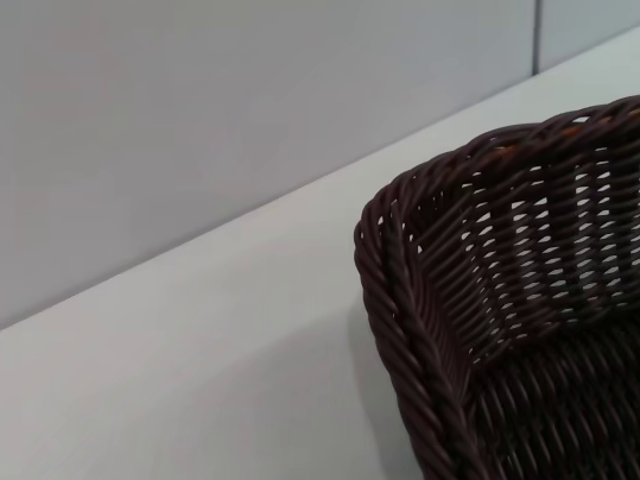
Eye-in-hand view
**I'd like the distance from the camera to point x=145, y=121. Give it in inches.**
Close to 18.0 in.

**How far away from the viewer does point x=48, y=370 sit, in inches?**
Around 18.5 in.

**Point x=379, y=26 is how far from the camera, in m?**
0.504 m or so.

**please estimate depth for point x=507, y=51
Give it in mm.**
I'd say 583 mm.

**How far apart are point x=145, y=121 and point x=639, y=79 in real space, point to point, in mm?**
I'd say 383 mm.

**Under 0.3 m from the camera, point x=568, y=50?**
Nope.

